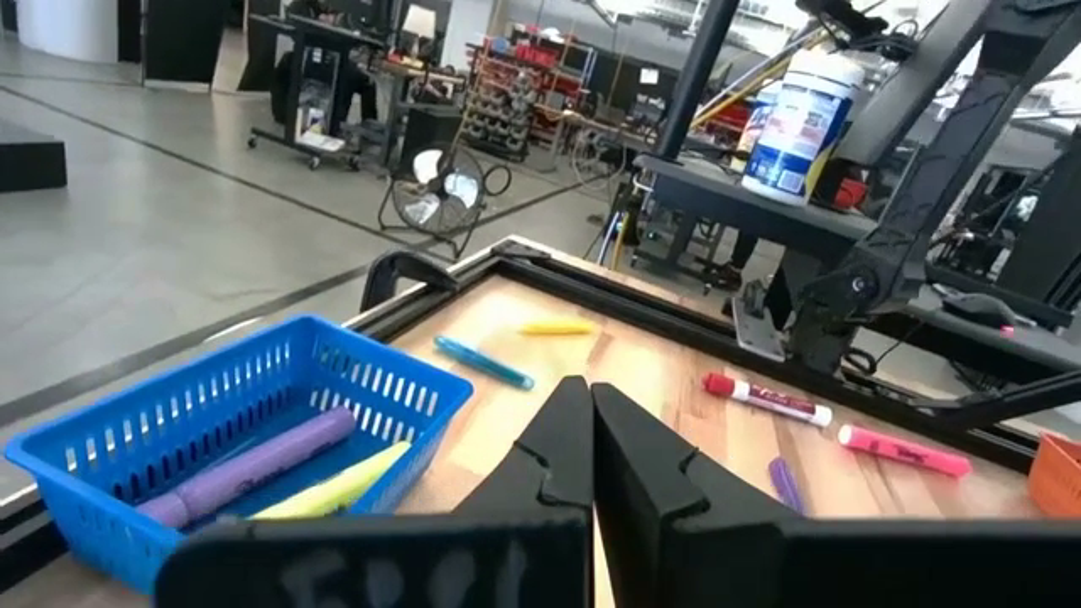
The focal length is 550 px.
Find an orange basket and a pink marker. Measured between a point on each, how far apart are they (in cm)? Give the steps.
Orange basket: pixel (1056, 465), depth ≈ 45.6 cm
Pink marker: pixel (857, 438), depth ≈ 46.6 cm
Difference in the image plane ≈ 16.3 cm
Depth difference = 46.6 - 45.6 = 1.0 cm
Straight-line distance = √(difference in the image plane² + depth difference²) = √(16.3² + 1.0²) = 16.3 cm
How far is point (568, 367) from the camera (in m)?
0.46
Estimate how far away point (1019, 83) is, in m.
0.44
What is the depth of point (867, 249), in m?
0.52
